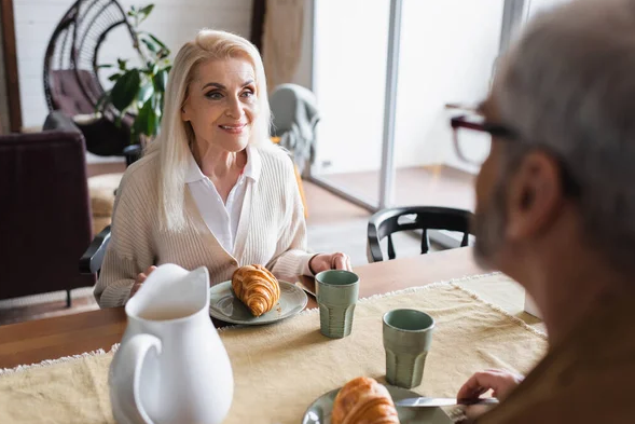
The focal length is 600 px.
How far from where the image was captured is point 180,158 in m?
1.47

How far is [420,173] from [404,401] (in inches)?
162

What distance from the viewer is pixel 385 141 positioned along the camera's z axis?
428 cm

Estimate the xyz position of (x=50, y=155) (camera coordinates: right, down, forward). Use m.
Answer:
(-1.12, -0.23, 2.50)

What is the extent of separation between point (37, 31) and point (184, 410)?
17.9 ft

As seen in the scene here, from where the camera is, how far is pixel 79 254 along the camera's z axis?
106 inches

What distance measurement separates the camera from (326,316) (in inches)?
41.8

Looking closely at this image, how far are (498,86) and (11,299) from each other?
9.40 feet

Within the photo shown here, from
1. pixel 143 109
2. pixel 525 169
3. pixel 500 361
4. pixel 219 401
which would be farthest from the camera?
pixel 143 109

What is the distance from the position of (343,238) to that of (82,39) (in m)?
3.13

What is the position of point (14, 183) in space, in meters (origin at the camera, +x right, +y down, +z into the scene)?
(-1.25, -0.12, 2.48)

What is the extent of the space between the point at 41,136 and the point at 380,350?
1983mm

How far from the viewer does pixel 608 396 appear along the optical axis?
1.42 feet

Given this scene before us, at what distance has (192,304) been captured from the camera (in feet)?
2.65

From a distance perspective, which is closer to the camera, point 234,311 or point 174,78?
point 234,311

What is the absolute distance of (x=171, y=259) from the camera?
1.45m

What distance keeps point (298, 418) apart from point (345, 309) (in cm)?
25

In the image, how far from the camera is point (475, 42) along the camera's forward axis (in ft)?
13.4

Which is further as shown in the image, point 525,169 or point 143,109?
point 143,109

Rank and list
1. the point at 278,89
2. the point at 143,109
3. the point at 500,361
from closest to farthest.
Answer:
the point at 500,361 < the point at 143,109 < the point at 278,89

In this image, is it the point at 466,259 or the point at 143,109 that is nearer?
the point at 466,259

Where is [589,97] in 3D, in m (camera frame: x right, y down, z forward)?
(0.19, -0.08, 0.41)

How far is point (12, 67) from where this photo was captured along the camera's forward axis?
16.9 ft
